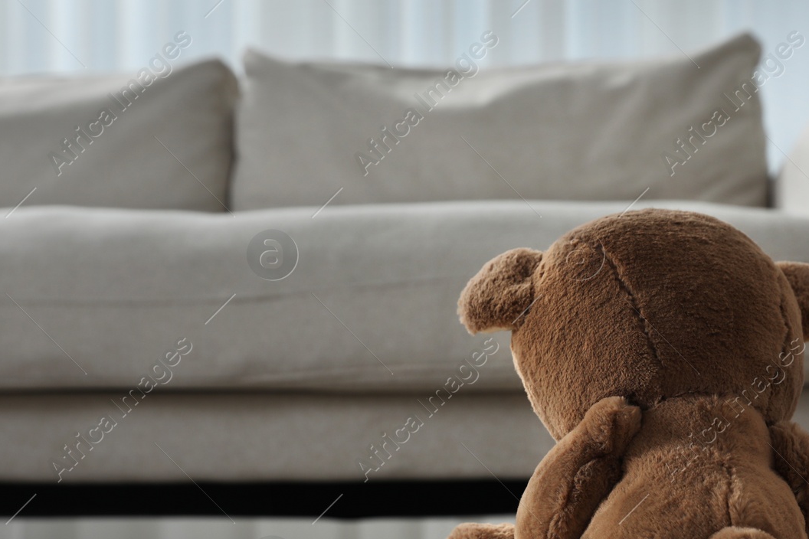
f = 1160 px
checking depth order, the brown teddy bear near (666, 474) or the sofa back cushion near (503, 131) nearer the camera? The brown teddy bear
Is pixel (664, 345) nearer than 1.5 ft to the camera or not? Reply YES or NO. NO
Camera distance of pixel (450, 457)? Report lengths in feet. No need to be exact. 4 ft
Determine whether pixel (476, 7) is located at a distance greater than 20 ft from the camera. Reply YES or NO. NO
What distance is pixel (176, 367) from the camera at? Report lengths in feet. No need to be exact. 4 ft
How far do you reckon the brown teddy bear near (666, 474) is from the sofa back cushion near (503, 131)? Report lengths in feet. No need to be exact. 4 ft
